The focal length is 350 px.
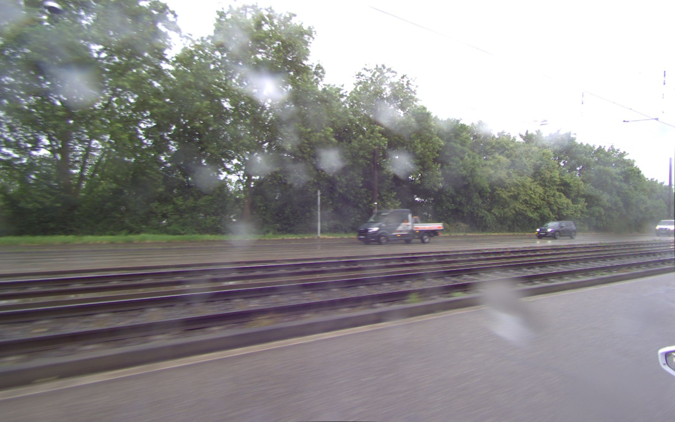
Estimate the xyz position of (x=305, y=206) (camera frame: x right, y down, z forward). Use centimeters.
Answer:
(-300, -54, 2976)

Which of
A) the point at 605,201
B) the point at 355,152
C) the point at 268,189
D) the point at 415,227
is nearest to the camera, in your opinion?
the point at 415,227

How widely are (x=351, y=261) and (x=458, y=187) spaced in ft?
86.3

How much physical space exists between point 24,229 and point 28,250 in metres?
8.71

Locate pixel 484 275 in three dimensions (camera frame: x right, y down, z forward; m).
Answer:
(3.77, 1.55, 9.01)

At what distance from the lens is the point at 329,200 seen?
29597mm

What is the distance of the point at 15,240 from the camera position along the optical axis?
59.2ft

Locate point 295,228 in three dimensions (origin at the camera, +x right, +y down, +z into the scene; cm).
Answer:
(-375, 117, 2909)

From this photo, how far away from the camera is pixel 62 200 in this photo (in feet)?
74.6

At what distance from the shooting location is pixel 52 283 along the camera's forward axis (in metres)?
7.39

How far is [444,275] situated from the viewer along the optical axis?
8.87 metres

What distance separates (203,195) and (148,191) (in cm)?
454

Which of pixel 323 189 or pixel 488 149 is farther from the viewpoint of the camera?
pixel 488 149

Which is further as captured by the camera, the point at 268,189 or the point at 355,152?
the point at 355,152

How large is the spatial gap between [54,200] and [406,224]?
22.8m

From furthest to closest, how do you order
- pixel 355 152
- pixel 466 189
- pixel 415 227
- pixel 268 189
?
1. pixel 466 189
2. pixel 355 152
3. pixel 268 189
4. pixel 415 227

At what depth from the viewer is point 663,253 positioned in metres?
15.1

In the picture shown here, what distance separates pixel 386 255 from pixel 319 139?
1530 centimetres

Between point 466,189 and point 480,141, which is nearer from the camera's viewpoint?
point 466,189

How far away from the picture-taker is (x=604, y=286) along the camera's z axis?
24.9 ft

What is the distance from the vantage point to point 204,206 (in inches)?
1032

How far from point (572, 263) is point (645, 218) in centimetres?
5544

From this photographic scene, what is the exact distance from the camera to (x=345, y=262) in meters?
11.0
